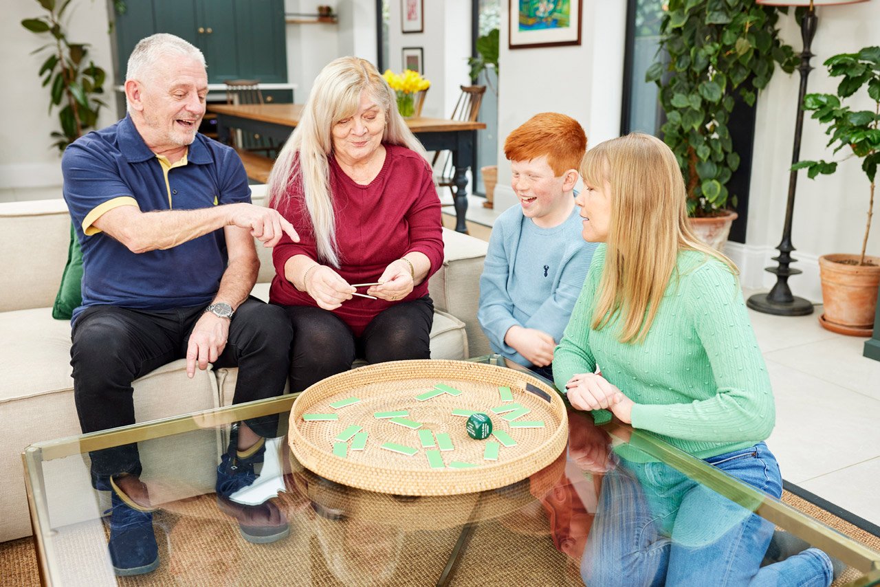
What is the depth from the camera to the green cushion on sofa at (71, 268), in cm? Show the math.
Edges: (73, 225), (54, 318)
Physical span across the view ≈ 25.1 cm
Span in pixels = √((73 - 54)² + (318 - 225)²) = 95 px
Focal length ≈ 780 px
Depth = focal length · physical span / span in pixels = 780 · 25.1 / 95 = 206.1 cm
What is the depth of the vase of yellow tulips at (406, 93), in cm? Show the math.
Edges: (406, 69), (406, 117)
Physical span across the view ≈ 29.1 cm
Span in pixels = 117 - 69 = 48 px
Depth = focal length · physical span / span in pixels = 780 · 29.1 / 48 = 472.9 cm
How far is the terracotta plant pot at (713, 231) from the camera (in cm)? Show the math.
Edges: (689, 218), (736, 218)
Physical span across the view ≈ 22.3 cm
Span in pixels = 736 - 689 = 47 px
Depth = focal length · physical span / span in pixels = 780 · 22.3 / 47 = 370.1 cm
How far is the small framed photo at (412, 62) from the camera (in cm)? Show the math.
Edges: (421, 46), (421, 75)
Physical span across the view ≈ 25.7 cm
Span in pixels = 75 - 46 = 29 px
Depth = focal length · physical span / span in pixels = 780 · 25.7 / 29 = 691.2 cm
